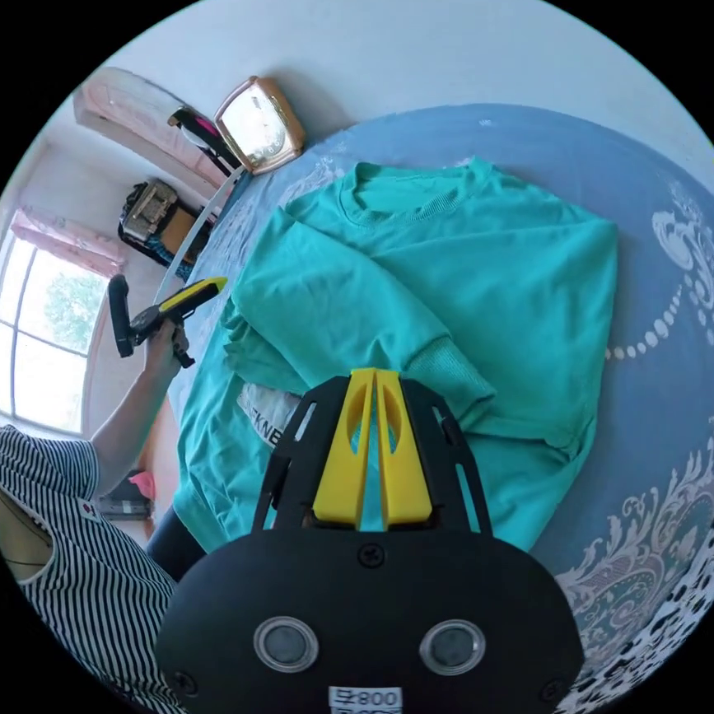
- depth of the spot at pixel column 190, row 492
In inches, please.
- The spot at pixel column 190, row 492 lies at roughly 17.7 inches from the camera.
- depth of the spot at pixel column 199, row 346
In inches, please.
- The spot at pixel column 199, row 346 lies at roughly 27.7 inches from the camera.
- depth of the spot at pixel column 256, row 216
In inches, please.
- The spot at pixel column 256, row 216 lies at roughly 31.4 inches from the camera.
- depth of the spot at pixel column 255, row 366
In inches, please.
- The spot at pixel column 255, row 366 lies at roughly 17.4 inches from the camera.
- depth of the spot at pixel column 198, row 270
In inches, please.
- The spot at pixel column 198, row 270 lies at roughly 40.0 inches from the camera.
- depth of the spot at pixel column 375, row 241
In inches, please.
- The spot at pixel column 375, row 241 lies at roughly 15.2 inches from the camera.
